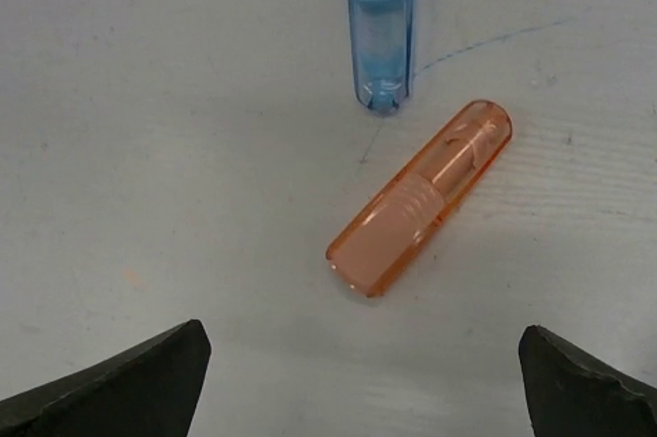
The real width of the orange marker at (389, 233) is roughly 1.0 in.
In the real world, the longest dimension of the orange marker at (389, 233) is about 3.3 in.
